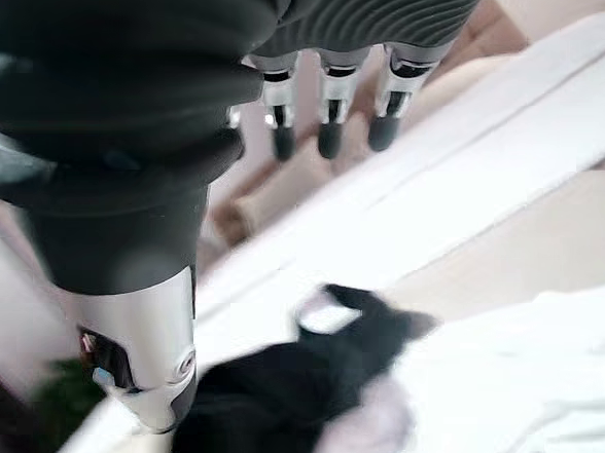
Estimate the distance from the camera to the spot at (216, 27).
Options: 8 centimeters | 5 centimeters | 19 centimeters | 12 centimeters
5 centimeters

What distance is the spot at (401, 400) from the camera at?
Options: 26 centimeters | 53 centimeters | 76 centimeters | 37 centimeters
26 centimeters

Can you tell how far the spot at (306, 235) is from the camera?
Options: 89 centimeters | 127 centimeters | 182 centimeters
89 centimeters

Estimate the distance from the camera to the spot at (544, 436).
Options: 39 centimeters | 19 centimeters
19 centimeters

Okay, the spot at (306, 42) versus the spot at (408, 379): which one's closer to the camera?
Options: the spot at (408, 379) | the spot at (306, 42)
the spot at (306, 42)

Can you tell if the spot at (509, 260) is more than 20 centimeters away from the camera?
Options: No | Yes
Yes

